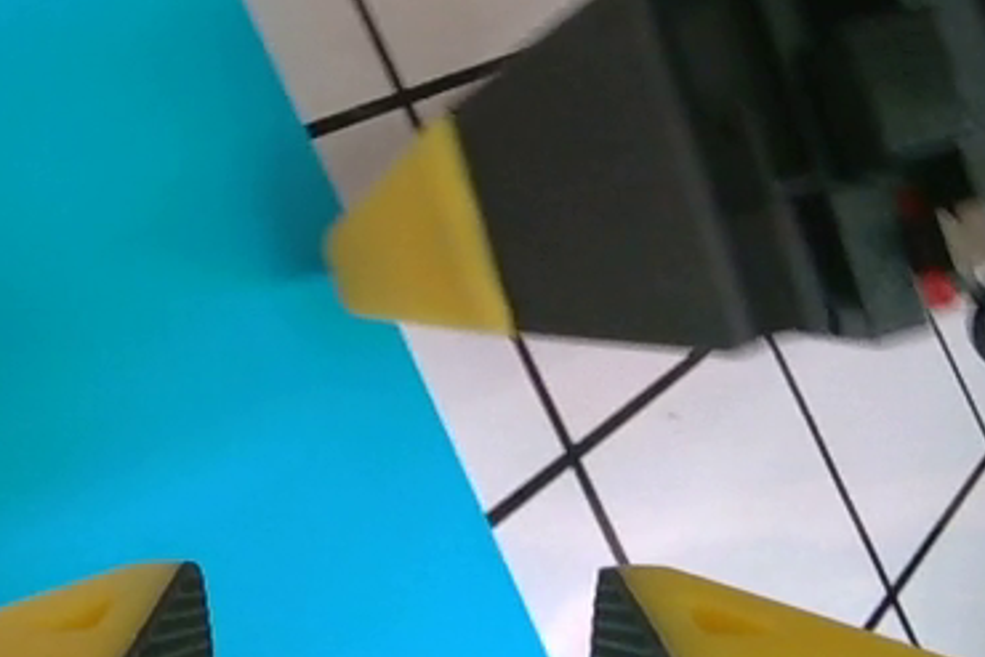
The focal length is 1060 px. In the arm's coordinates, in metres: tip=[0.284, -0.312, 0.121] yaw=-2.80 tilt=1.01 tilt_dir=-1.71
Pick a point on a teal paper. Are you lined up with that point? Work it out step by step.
Teal paper: pixel (46, 195)
Spot straight below the gripper: (4, 632)
Error right in the picture ≈ -0.003 m
Error up in the picture ≈ 0.081 m
Picture right, in the arm's axes = (cos(yaw), sin(yaw)) = (cos(-2.80), sin(-2.80)) = (-0.942, -0.335)
Picture up, in the arm's axes = (-sin(yaw), cos(yaw)) = (0.335, -0.942)
Move = error right × picture right + error up × picture up = -0.003 × (-0.942, -0.335) + 0.081 × (0.335, -0.942) = (0.030, -0.075) m
New position = tip + move = (0.284, -0.312) + (0.030, -0.075) = (0.314, -0.387) m
Length of the move = √(0.030² + (-0.075)²) = 0.081 m
Lined up (within 0.02 m)? 0.081 ≥ 0.02, so no
